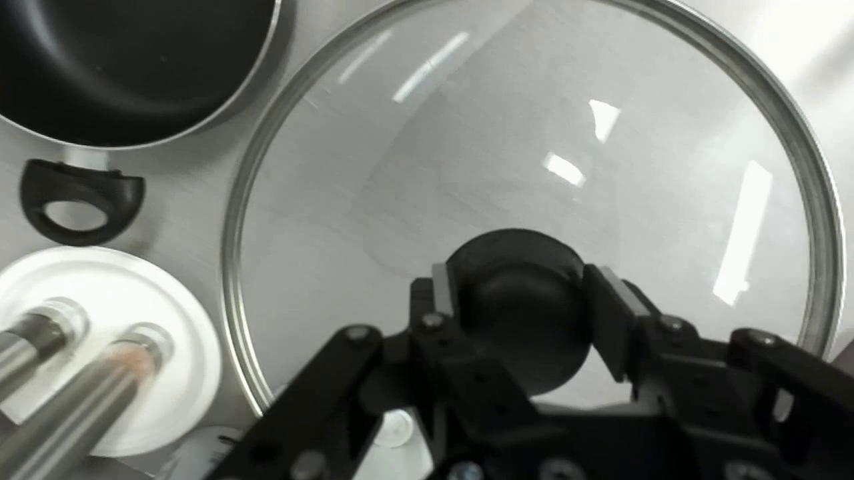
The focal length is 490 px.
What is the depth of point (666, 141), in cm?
45.9
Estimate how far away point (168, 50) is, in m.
0.414
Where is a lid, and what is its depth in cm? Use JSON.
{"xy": [550, 117], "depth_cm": 45.2}
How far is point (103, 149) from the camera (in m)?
0.348
